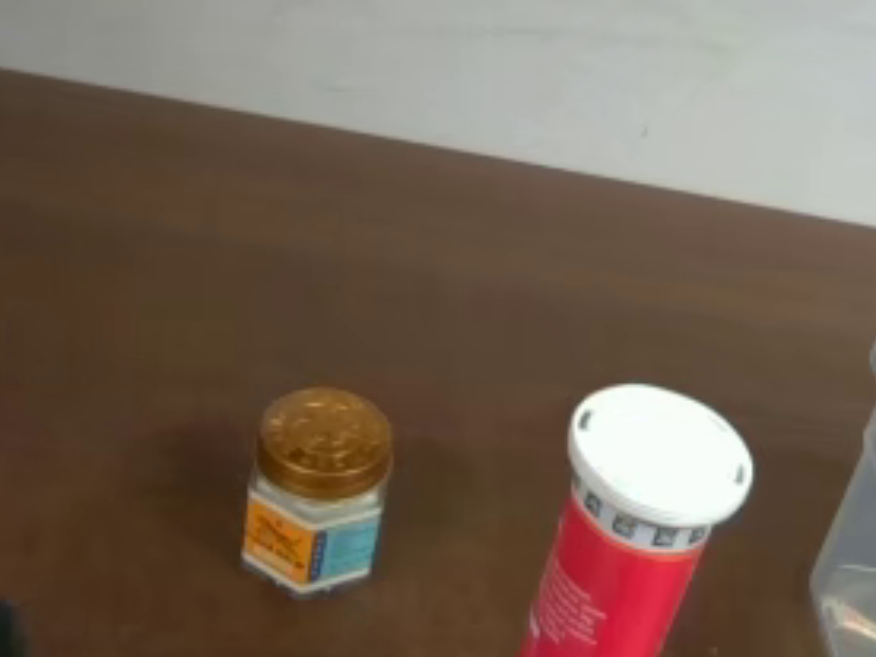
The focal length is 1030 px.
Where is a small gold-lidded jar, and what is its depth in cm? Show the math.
Position in the image: (325, 430)
Edge pixels: (302, 594), (334, 388)
Size in pixels = sqrt((334 - 302)^2 + (594 - 388)^2) = 208 px
Physical size: about 6.3 cm
Distance from the camera = focal length * physical size / size in pixels = 1030 * 6.3 / 208 = 31.2 cm
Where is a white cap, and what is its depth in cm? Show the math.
Position in the image: (655, 452)
Edge pixels: (572, 427), (747, 485)
Size in pixels = sqrt((747 - 572)^2 + (485 - 427)^2) = 184 px
Physical size: about 3.2 cm
Distance from the camera = focal length * physical size / size in pixels = 1030 * 3.2 / 184 = 17.9 cm
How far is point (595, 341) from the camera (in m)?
0.480
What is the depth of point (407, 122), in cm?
62.1
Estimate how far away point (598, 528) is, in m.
0.178
